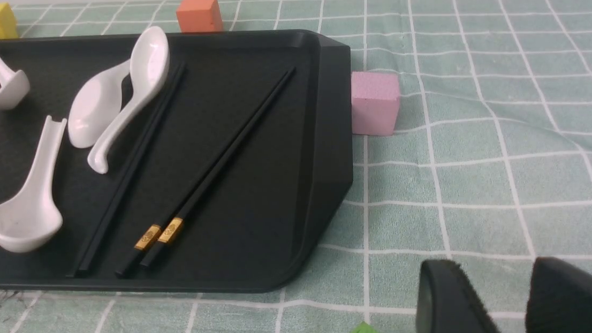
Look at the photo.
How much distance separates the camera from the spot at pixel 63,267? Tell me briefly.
The estimated depth of the spot at pixel 63,267 from the camera is 297 millimeters.

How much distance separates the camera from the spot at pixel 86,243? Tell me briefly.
The estimated depth of the spot at pixel 86,243 from the camera is 310 millimeters.

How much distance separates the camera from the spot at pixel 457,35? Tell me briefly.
The estimated depth of the spot at pixel 457,35 from the camera is 503 millimeters.

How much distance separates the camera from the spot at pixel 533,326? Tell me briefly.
The estimated depth of the spot at pixel 533,326 from the camera is 116 millimeters.

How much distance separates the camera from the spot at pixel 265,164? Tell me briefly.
The estimated depth of the spot at pixel 265,164 from the camera is 357 millimeters.

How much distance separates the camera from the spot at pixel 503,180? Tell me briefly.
The estimated depth of the spot at pixel 503,180 from the camera is 333 millimeters.

